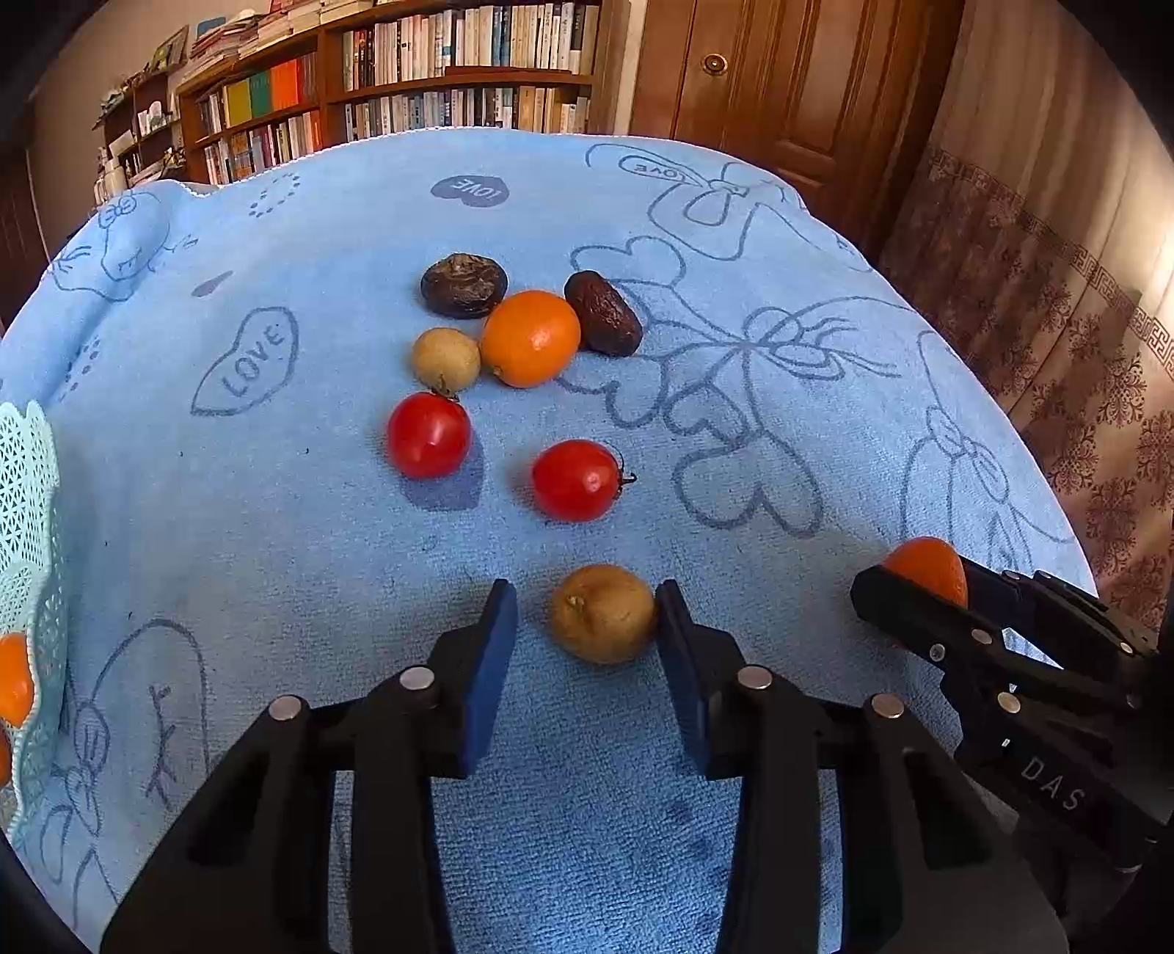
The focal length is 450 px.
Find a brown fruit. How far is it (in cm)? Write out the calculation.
Pixel: (604, 613)
Edge pixels: (548, 614), (655, 614)
Span in pixels = 655 - 548 = 107 px
Real span ≈ 2.8 cm
Distance from the camera = focal length × real span / span in pixels = 450 × 2.8 / 107 = 11.8 cm
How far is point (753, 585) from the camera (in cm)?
13.9
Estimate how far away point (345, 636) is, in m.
0.113
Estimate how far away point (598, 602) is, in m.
0.109
